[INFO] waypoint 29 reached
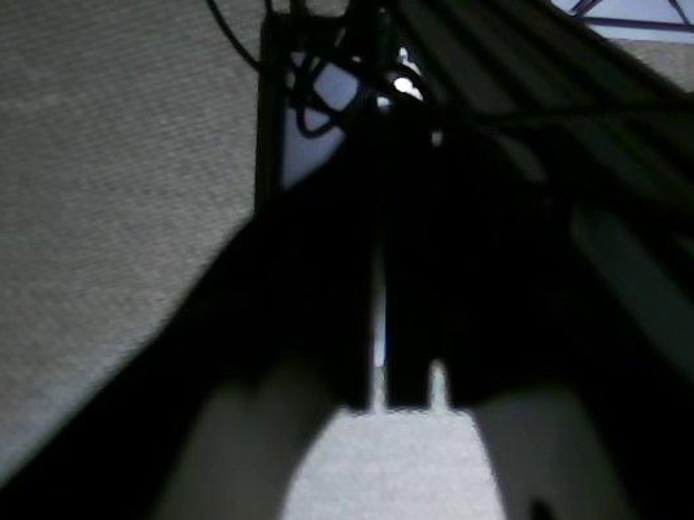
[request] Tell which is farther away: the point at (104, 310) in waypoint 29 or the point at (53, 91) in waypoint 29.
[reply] the point at (104, 310) in waypoint 29
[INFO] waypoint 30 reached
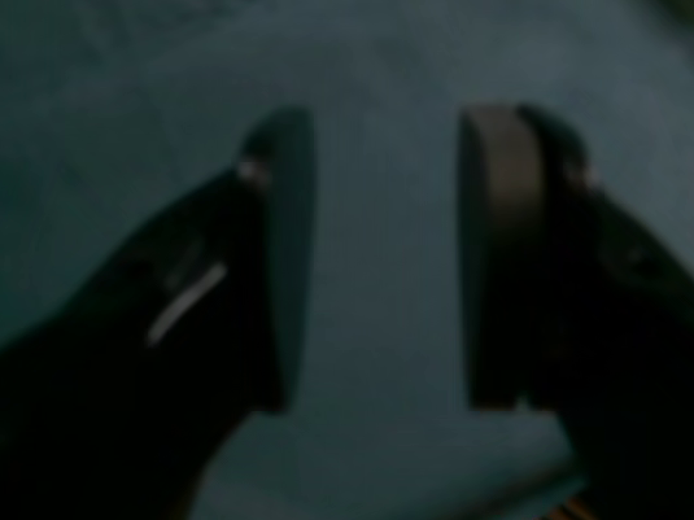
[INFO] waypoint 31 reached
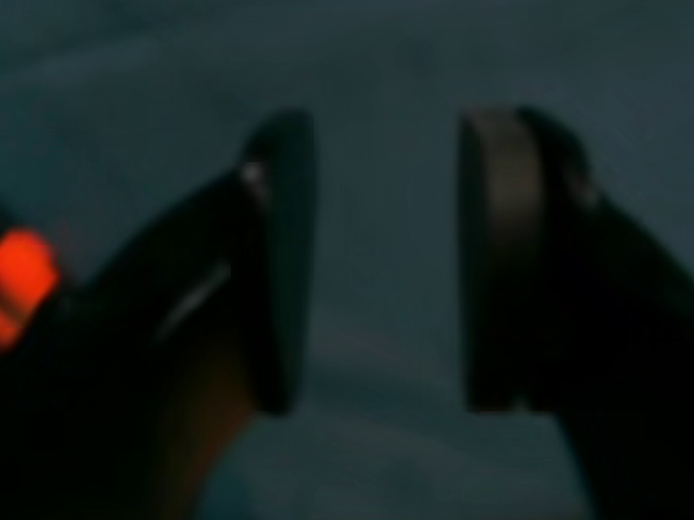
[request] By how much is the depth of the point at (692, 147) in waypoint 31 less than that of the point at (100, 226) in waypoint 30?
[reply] 3.0 cm
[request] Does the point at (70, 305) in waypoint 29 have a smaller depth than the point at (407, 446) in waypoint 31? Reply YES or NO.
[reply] NO
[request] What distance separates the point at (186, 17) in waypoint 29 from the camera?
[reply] 63.8 cm
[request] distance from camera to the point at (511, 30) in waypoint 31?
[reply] 19.7 cm
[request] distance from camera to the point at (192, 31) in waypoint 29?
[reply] 64.5 cm
